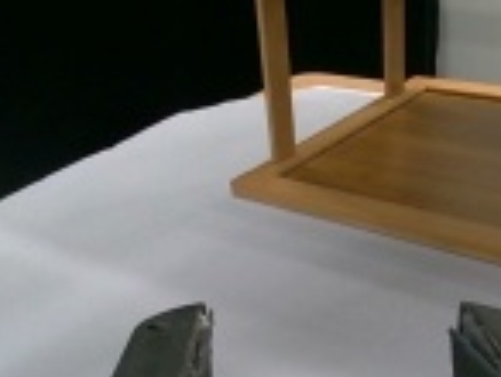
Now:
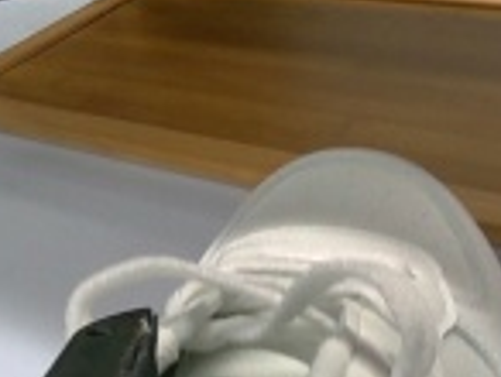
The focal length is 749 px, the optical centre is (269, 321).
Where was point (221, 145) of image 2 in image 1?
out of view
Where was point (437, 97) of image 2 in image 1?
out of view
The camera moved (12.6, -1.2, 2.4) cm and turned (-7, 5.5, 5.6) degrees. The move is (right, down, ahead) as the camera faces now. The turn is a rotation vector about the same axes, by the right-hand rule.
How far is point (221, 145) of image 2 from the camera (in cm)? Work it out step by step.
Same point in image 1: out of view, so can't triangulate
Depth ≈ 35.0 cm
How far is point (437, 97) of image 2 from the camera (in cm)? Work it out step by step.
Same point in image 1: out of view, so can't triangulate
Depth ≈ 36.4 cm
